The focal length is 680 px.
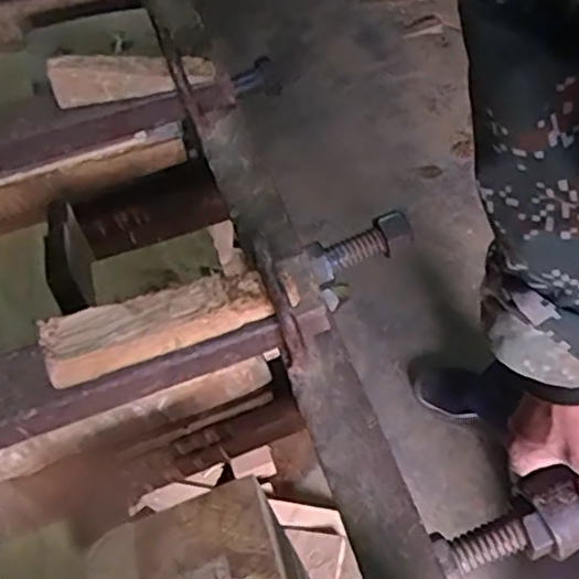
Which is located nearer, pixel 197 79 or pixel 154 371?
pixel 154 371

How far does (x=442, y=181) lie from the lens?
5.428ft

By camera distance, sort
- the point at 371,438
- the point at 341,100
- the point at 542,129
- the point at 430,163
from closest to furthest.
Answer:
the point at 542,129 → the point at 371,438 → the point at 430,163 → the point at 341,100

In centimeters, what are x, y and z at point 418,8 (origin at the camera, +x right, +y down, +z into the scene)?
(40.0, -86.7, 206.0)

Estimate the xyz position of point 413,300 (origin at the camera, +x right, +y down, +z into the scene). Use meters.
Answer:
(0.278, 0.025, 1.492)

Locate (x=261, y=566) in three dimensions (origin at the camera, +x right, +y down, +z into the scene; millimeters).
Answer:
(-16, 174, 428)

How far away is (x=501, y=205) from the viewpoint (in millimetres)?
403

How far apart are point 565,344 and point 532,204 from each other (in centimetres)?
10.4

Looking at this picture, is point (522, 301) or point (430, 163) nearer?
point (522, 301)

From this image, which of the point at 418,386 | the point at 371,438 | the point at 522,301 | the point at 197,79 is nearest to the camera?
the point at 522,301

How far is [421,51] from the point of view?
76.65 inches

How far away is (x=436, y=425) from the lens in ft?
4.26

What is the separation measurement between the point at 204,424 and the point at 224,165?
0.875 ft

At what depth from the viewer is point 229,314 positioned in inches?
20.06

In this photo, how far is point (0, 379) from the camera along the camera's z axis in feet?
1.74

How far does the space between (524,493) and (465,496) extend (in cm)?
82.5

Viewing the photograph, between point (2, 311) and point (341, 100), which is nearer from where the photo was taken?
point (2, 311)

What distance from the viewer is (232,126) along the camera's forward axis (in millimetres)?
743

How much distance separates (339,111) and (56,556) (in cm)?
150.0

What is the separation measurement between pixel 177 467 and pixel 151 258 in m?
0.20

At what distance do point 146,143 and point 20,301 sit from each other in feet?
0.68

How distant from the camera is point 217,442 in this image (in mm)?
658

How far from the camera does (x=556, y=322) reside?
420mm
